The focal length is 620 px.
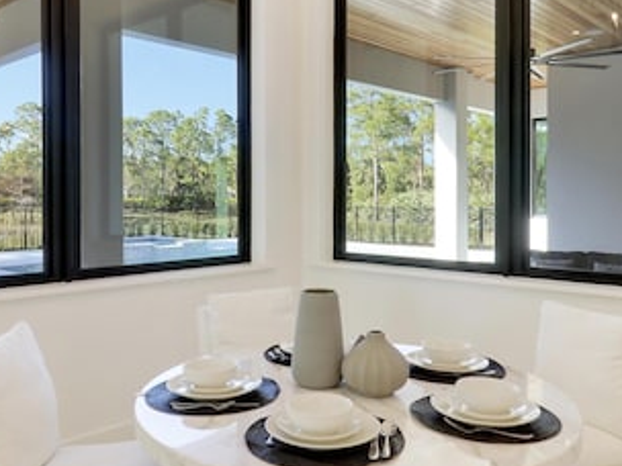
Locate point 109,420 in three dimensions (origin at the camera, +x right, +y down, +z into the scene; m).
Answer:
(-0.98, 0.91, 3.01)

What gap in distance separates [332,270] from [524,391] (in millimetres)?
2139

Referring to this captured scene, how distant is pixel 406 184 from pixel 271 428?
7.94ft

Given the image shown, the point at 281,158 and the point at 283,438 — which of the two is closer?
the point at 283,438

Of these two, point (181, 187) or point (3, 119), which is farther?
point (181, 187)

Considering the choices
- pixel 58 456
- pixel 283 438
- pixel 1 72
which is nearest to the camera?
pixel 283 438

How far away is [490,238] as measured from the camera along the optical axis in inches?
126

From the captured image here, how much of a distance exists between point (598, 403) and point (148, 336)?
208cm

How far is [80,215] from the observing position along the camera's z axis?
9.73 ft

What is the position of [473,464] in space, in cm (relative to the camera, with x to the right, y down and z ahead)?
(33, 47, 128)

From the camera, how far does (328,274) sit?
3.82 meters

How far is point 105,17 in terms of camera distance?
120 inches

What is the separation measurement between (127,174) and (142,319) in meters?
0.76

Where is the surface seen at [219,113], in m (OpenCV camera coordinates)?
(-0.54, -0.71, 3.61)

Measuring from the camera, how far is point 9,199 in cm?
274

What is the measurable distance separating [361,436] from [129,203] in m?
2.20

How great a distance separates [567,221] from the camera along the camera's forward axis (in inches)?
117

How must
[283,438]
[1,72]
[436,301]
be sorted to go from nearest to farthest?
[283,438]
[1,72]
[436,301]

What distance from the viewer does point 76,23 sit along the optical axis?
2.86m

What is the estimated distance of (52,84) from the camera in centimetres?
281

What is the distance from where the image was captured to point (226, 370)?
1704 mm

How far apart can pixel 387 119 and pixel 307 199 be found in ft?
2.30

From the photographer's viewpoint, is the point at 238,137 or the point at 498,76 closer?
the point at 498,76
